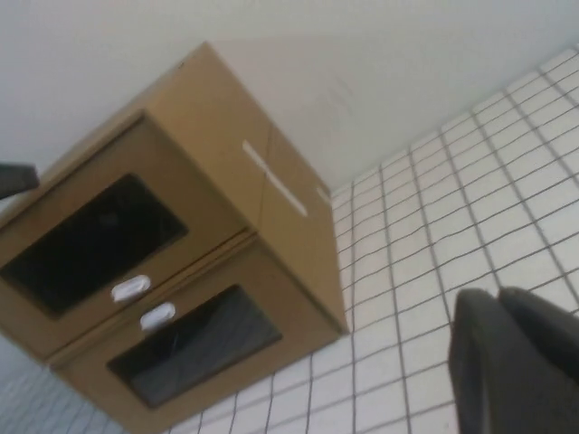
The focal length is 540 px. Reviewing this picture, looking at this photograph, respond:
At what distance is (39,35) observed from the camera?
737 mm

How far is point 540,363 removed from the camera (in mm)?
73

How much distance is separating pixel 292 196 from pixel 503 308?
0.547 meters

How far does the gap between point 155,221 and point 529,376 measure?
17.04 inches

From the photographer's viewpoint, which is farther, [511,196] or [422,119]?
[422,119]

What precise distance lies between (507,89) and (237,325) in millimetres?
479

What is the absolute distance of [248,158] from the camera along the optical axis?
581mm

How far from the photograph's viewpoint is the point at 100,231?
48.4 cm

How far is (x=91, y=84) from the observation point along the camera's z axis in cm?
77.0

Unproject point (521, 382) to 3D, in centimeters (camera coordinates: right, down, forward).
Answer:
(2.8, 1.9, 6.5)

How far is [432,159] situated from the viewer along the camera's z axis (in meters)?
0.708

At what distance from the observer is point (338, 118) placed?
775 mm

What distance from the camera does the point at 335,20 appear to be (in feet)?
2.302

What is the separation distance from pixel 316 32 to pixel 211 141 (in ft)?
0.934

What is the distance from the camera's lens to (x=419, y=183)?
68.2 cm

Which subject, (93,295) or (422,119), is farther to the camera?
(422,119)

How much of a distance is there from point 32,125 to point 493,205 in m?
0.647

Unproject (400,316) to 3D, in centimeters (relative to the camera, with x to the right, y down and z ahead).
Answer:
(10.9, 8.7, 50.7)

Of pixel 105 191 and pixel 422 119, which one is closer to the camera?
pixel 105 191

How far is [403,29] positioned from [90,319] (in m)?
0.512

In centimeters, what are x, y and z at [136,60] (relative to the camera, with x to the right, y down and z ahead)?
(-19.8, -22.2, 74.6)

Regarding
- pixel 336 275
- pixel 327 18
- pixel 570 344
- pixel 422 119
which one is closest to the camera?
pixel 570 344

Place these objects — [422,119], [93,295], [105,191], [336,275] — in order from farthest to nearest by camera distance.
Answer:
[422,119], [336,275], [93,295], [105,191]
